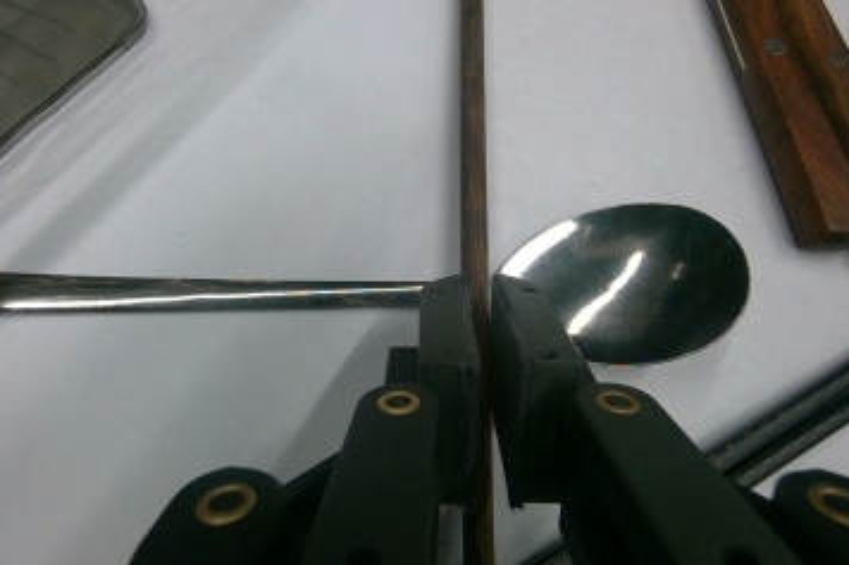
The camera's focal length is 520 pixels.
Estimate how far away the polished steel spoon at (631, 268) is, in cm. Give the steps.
Real span ≈ 3.8 cm
Edge pixels: (578, 217), (706, 342)
Span in pixels = √((706 - 578)² + (342 - 217)²) = 179 px
Depth = focal length × real span / span in pixels = 520 × 3.8 / 179 = 11.0 cm
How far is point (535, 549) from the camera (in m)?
0.089
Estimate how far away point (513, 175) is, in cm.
13.4
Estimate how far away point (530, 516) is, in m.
0.087
